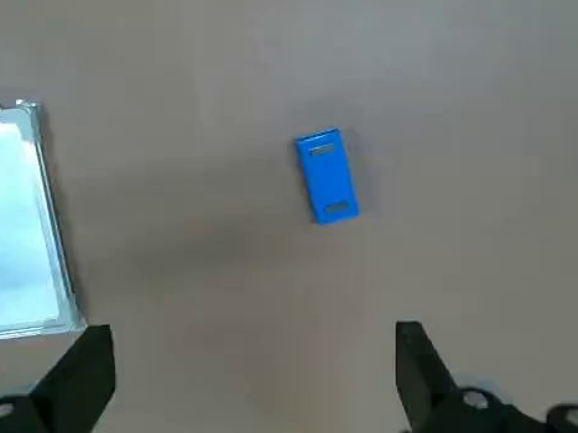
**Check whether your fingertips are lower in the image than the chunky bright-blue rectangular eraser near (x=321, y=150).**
Yes.

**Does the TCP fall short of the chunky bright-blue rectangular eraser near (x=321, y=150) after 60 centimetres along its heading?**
no

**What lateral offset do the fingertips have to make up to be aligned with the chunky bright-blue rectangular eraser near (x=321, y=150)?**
Approximately 0.050 metres to the right.

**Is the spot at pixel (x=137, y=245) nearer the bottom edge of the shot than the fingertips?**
No.

